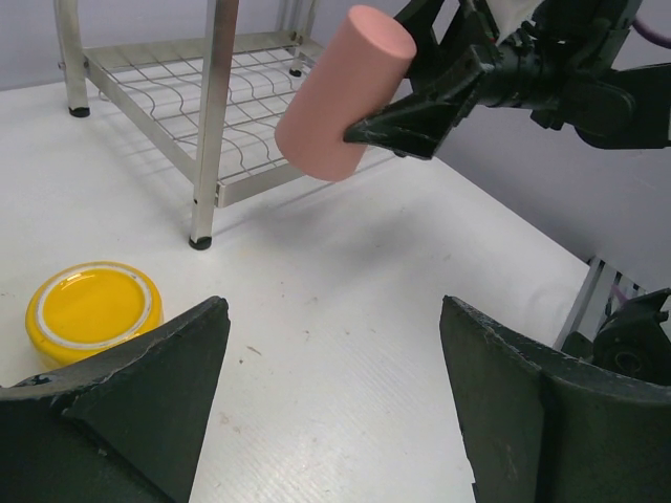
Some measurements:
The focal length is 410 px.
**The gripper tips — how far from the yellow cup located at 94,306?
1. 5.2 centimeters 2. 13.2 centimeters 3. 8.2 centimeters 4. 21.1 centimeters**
4

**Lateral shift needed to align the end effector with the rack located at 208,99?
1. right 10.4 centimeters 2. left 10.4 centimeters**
2

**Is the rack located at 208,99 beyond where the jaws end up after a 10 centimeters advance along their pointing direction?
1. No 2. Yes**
2

